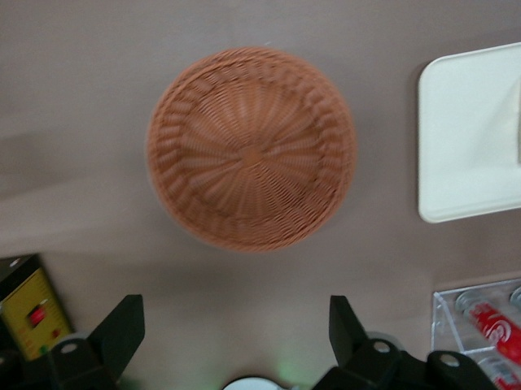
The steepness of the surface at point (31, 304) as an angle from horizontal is 88 deg.
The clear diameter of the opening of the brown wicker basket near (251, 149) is 0.273 m.
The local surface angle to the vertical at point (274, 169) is 89 deg.
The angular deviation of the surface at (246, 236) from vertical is 28 deg.
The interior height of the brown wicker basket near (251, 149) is 0.048 m.
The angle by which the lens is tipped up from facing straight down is 20 deg.
